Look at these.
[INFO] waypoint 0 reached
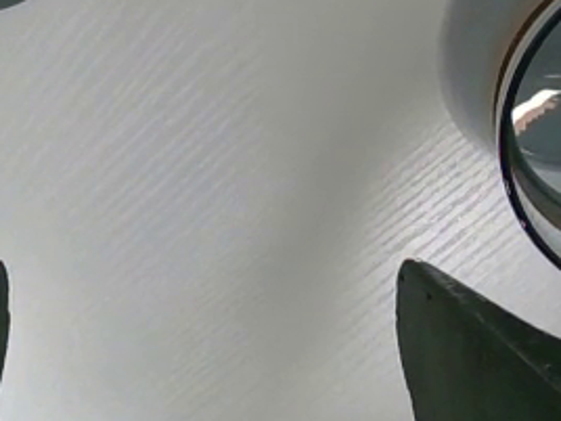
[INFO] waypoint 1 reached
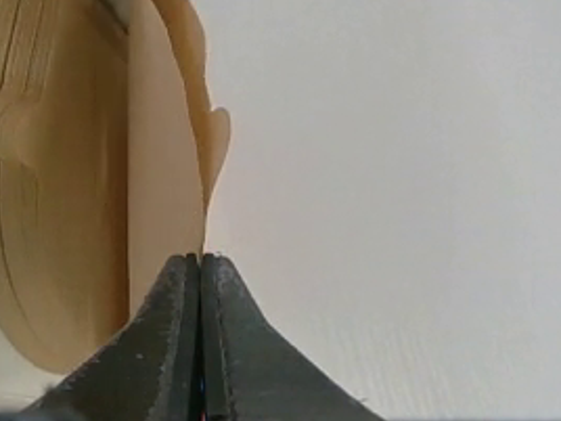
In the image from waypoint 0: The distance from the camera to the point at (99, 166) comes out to 323 mm.
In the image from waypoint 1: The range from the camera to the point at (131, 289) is 266 mm.
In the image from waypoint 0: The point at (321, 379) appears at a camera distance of 336 mm.
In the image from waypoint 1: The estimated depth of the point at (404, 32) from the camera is 376 mm.
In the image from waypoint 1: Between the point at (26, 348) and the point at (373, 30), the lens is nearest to the point at (26, 348).
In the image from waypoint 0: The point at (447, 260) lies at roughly 312 mm from the camera.
